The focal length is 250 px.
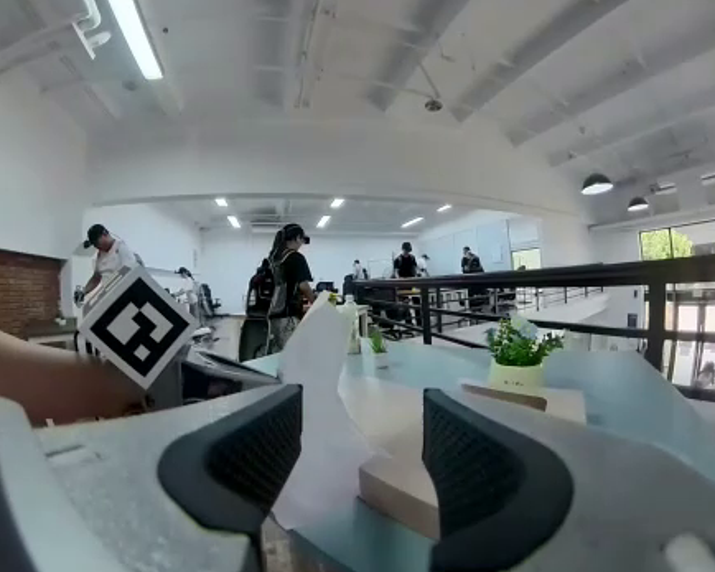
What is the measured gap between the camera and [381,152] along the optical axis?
129.31 inches

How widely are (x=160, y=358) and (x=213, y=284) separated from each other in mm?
6233

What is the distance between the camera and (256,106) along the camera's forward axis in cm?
276.8

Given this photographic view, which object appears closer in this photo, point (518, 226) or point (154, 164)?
point (154, 164)

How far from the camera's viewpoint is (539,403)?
13.50 inches

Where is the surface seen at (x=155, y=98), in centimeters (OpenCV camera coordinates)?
(-258.7, -233.3, 215.9)

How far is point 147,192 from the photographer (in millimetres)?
2372

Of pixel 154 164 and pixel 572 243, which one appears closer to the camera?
pixel 154 164

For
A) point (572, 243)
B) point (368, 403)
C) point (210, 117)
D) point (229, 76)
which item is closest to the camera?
point (368, 403)

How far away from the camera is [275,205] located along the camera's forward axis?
204.15 inches

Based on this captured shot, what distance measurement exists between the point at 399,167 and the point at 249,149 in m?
2.071

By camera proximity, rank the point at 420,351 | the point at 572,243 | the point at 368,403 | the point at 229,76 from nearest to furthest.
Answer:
1. the point at 368,403
2. the point at 420,351
3. the point at 229,76
4. the point at 572,243

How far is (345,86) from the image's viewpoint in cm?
275.8

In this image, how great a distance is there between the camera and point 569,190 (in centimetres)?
473.9

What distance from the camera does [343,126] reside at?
3.127m

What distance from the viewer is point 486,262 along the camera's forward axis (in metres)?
5.106

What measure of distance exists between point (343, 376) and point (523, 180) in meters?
5.390

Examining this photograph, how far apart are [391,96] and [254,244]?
14.544 feet

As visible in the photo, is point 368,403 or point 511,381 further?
point 368,403

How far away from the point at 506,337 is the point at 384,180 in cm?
321.3

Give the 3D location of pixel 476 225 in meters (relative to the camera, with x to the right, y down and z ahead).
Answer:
(2.769, -1.396, 5.325)

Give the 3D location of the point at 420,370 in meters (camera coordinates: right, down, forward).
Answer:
(0.184, 0.247, 0.699)

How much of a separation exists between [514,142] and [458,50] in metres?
2.610
